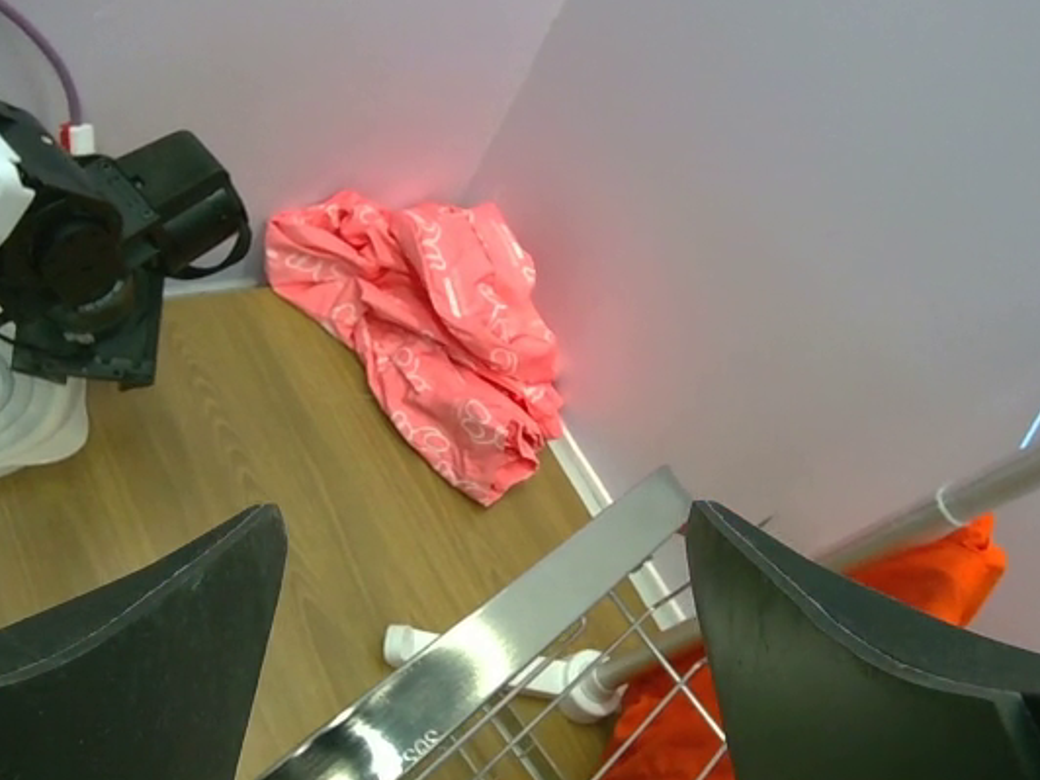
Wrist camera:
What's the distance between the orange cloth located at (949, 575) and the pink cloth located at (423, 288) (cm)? 50.0 centimetres
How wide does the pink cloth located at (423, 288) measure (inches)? 7.6 inches wide.
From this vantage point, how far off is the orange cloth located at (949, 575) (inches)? Roughly 16.5 inches from the viewpoint.
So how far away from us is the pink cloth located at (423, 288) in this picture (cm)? Approximately 73.5 centimetres.
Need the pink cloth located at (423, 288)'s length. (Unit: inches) About 12.8 inches, I think.
